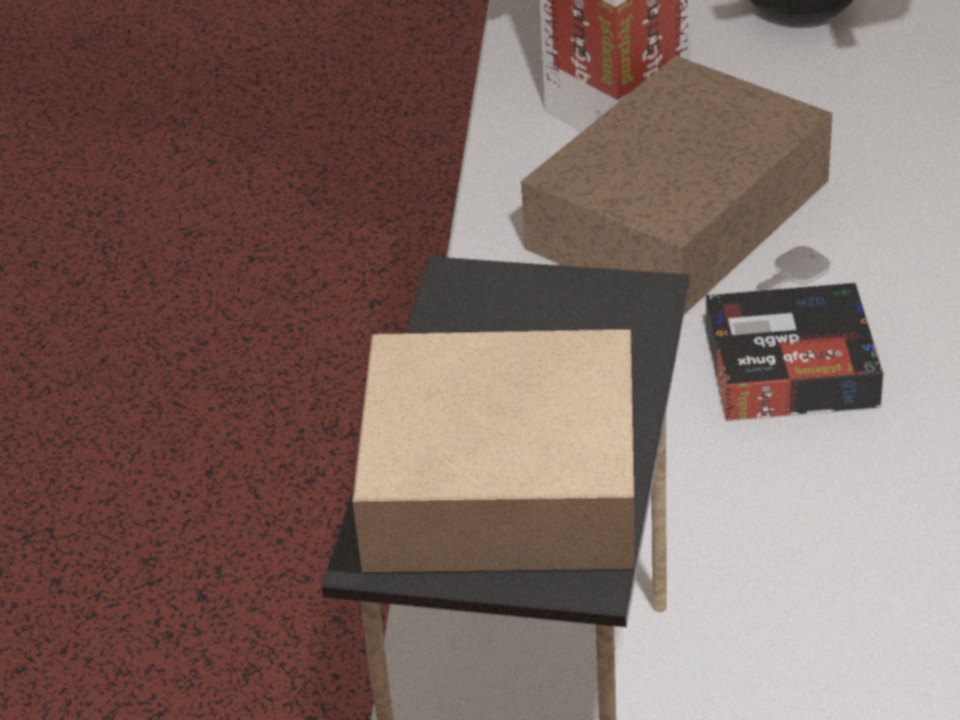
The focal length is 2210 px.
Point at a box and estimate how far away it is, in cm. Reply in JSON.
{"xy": [793, 351], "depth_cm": 117.3}
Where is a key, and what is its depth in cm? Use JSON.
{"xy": [797, 268], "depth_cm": 126.1}
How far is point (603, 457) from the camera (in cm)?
81.9
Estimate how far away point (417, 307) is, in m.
0.954
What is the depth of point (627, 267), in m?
1.244
